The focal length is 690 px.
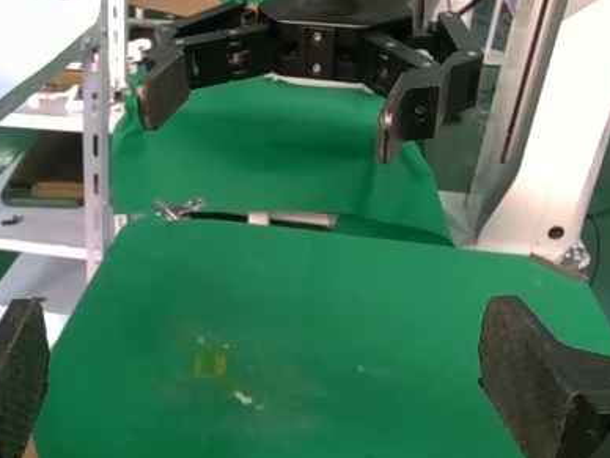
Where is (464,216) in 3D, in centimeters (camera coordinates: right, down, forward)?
(49.0, -3.6, 223.6)

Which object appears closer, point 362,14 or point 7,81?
point 362,14

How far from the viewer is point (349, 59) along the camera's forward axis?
334 mm

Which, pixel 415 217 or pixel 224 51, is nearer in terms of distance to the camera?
pixel 224 51

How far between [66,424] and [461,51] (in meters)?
0.461

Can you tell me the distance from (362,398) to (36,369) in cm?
53.8

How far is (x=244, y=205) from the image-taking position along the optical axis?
55.81 inches

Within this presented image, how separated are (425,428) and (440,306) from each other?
19.9 centimetres

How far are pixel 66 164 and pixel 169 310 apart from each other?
1287 millimetres

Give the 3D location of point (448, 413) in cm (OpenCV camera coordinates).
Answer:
(13.1, 17.1, 64.6)

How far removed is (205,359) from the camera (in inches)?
26.32

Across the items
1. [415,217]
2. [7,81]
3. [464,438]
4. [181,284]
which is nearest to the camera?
[7,81]

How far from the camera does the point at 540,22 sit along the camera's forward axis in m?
1.724

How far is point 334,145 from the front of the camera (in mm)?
1362

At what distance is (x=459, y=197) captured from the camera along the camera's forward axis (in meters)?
2.455

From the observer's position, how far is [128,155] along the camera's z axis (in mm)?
1364

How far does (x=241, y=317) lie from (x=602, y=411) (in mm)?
626

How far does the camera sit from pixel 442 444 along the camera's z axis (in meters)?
0.611

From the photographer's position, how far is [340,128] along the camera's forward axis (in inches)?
52.93

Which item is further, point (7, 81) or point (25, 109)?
point (25, 109)

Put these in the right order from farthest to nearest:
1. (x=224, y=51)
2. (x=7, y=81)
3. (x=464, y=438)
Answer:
(x=464, y=438) → (x=7, y=81) → (x=224, y=51)

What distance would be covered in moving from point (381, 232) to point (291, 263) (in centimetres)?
52.2

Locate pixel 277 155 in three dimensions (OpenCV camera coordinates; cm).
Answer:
(-5.9, -14.5, 137.0)
